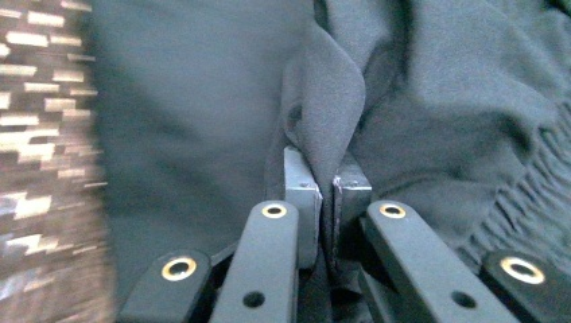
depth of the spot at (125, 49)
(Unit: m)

0.174

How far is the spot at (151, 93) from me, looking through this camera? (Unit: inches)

6.7

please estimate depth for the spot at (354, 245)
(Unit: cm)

8.8

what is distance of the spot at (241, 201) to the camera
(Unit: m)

0.168

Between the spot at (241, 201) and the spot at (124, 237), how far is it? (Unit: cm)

6.6

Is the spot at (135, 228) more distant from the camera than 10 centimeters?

Yes

